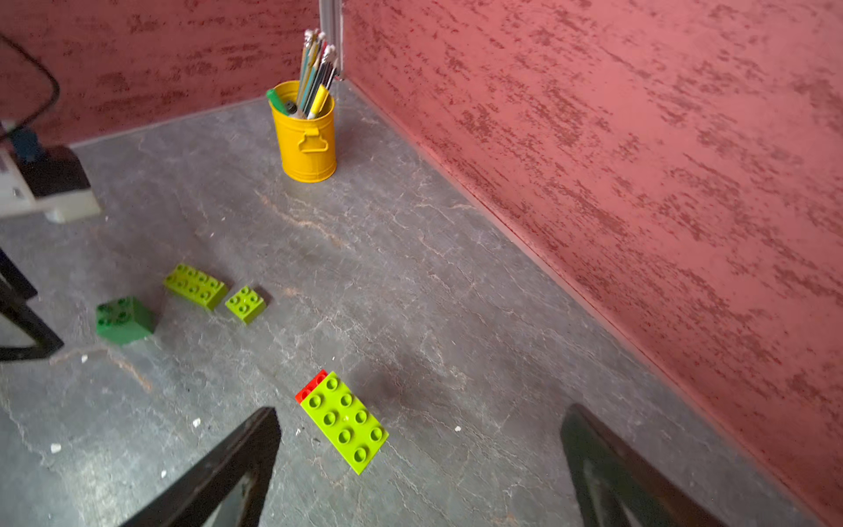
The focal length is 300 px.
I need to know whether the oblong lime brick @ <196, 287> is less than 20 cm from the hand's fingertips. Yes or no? No.
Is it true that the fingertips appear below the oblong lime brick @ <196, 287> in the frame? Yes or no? Yes.
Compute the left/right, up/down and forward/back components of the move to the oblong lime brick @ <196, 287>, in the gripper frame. Left 27.2 cm, down 10.4 cm, forward 24.4 cm.
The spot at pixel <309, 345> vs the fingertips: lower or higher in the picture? Higher.
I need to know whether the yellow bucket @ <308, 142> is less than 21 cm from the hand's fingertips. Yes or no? No.
